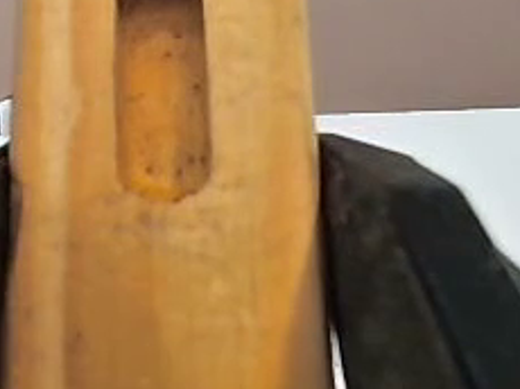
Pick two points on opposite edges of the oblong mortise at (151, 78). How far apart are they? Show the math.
Actual span ≈ 1.2 cm
Edges: (116, 80), (206, 77)
Span in the image = √((206 - 116)² + (80 - 77)²) = 90 px
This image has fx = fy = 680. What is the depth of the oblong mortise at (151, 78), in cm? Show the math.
Distance = focal length × actual span / span in the image = 680 × 1.2 / 90 = 9.1 cm
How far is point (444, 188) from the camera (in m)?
0.07
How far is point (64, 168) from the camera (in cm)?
8.6
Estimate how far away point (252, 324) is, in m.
0.08
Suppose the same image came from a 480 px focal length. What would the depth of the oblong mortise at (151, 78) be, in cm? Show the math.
Distance = focal length × actual span / span in the image = 480 × 1.2 / 90 = 6.4 cm
